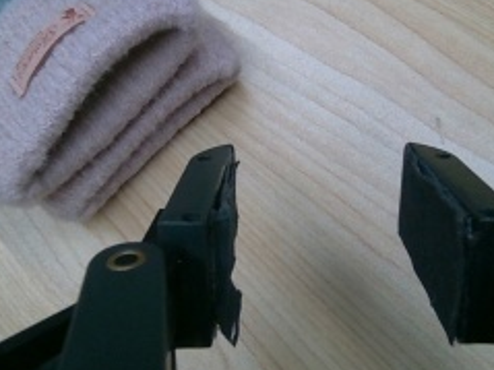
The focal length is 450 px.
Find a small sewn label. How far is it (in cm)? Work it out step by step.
Pixel: (77, 13)
Edge pixels: (13, 85), (81, 5)
Size in pixels = √((81 - 13)² + (85 - 5)²) = 105 px
Real size ≈ 2.9 cm
Depth = focal length × real size / size in pixels = 450 × 2.9 / 105 = 12.4 cm
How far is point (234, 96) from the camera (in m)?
0.162
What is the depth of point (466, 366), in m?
0.126
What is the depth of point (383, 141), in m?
0.152
